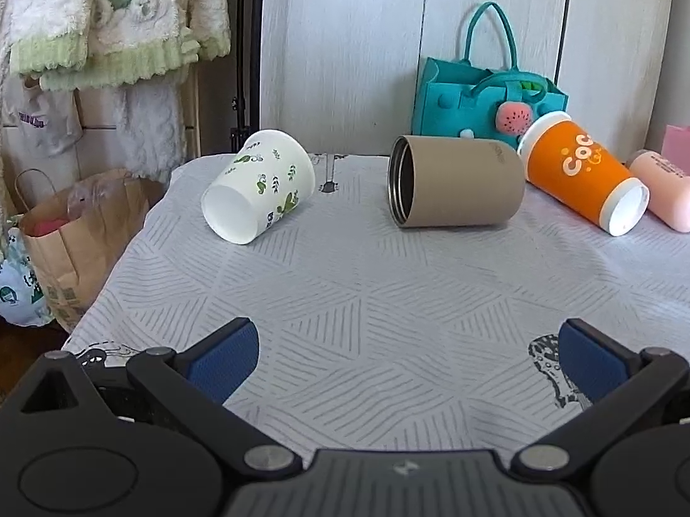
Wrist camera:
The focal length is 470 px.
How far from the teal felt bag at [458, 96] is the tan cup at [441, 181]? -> Approximately 517mm.
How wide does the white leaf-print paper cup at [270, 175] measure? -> Approximately 57mm.
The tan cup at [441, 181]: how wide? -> Approximately 71mm.
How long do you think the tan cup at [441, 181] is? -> Approximately 116mm.
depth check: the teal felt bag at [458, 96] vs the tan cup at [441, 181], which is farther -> The teal felt bag.
